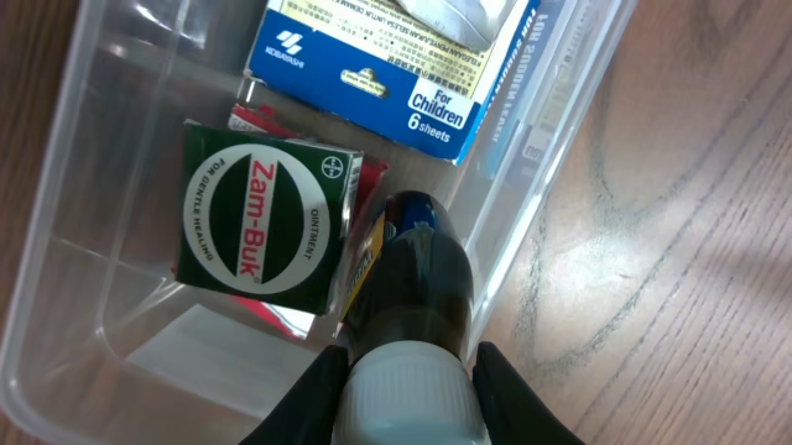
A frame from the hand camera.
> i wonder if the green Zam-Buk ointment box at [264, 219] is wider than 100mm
No
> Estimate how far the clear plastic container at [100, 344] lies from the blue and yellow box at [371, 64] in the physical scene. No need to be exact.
217mm
